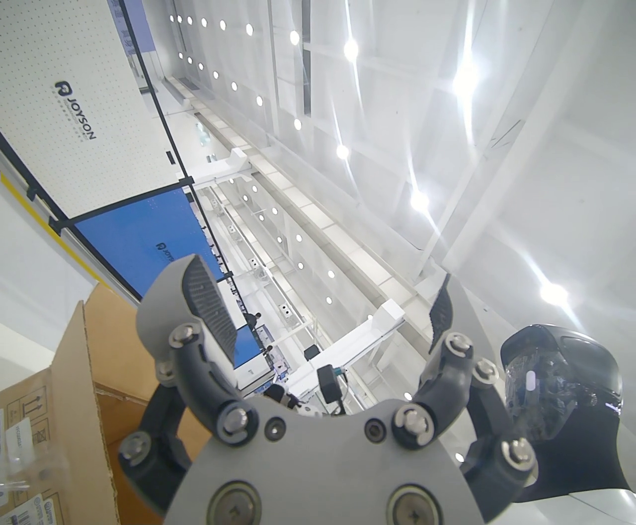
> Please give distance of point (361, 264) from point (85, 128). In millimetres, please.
They're about 4852 millimetres apart.
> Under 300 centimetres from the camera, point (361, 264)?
no
